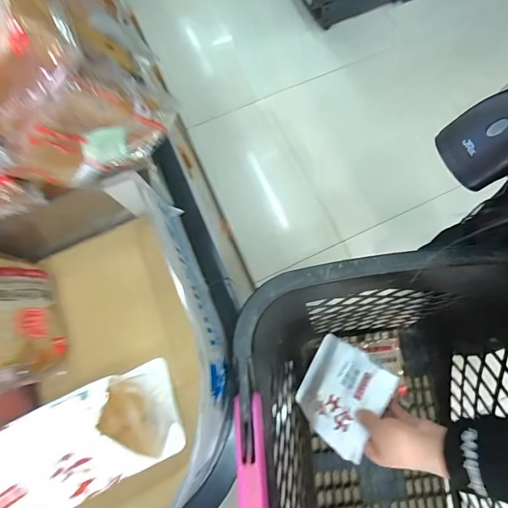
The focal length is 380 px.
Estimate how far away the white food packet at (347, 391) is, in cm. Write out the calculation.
Opposite edges: (366, 353), (321, 439)
True span ≈ 13.6 cm
Span in the image = √((366 - 321)² + (439 - 353)²) = 97 px
Distance from the camera = focal length · true span / span in the image = 380 · 13.6 / 97 = 53.3 cm
